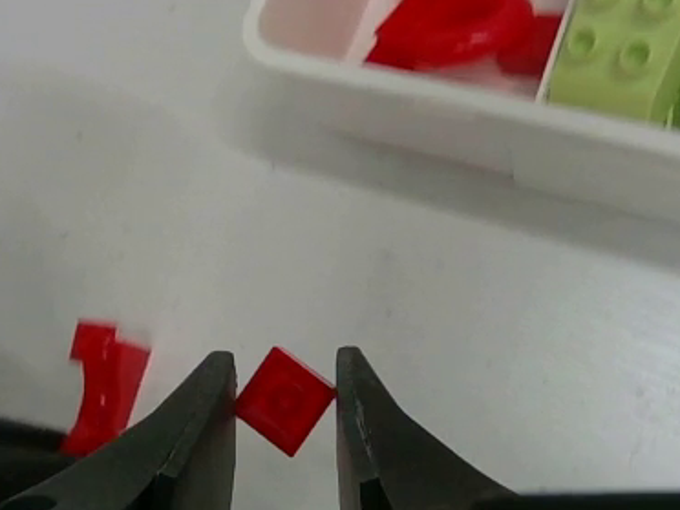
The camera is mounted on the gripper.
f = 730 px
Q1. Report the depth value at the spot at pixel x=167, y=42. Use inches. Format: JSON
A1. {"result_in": 12.0}

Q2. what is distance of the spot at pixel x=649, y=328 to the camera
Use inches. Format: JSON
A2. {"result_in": 9.1}

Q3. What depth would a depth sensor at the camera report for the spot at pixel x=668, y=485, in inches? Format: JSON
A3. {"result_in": 8.5}

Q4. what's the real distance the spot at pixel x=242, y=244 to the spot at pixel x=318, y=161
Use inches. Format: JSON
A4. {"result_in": 1.7}

